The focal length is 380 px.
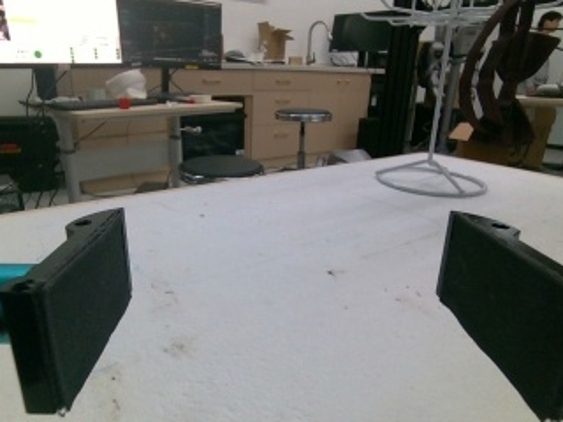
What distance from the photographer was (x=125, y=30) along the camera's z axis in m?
1.337

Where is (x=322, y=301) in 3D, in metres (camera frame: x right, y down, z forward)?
(0.026, 0.059, 0.253)

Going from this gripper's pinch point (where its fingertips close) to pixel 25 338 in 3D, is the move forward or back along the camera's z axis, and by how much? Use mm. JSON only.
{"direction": "back", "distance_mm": 59}

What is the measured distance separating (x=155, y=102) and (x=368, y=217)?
48.35 inches

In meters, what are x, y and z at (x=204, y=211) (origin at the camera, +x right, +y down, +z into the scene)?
(-0.085, 0.001, 0.416)

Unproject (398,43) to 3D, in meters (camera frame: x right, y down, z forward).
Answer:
(0.685, -0.994, 2.322)

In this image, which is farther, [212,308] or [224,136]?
[224,136]

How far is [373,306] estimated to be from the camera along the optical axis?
25.2 cm

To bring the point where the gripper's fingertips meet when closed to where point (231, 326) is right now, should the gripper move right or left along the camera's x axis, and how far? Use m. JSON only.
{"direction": "left", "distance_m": 0.028}

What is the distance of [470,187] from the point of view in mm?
590

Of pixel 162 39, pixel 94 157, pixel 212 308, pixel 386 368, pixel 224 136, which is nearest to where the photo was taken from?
pixel 386 368

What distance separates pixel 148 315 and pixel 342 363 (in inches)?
4.46

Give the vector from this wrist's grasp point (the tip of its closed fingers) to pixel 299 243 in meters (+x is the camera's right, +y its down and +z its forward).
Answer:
(0.017, 0.022, 0.235)

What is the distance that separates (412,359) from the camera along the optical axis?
8.04 inches

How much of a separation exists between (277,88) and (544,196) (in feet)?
7.094

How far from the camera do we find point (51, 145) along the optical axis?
1.828 m

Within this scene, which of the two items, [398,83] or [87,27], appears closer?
[87,27]

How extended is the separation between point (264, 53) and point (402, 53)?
0.927m

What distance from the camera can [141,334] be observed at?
0.204 m

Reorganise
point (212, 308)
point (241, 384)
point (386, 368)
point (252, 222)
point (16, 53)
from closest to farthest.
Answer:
point (241, 384) < point (386, 368) < point (212, 308) < point (252, 222) < point (16, 53)

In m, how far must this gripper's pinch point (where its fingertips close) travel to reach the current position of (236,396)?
0.095

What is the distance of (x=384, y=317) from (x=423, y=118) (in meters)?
2.951

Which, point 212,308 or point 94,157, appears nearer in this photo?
point 212,308

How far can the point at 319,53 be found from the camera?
120.61 inches

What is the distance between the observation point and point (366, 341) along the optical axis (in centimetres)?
21.6

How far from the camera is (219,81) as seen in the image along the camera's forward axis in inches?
89.04

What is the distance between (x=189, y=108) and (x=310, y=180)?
906 mm
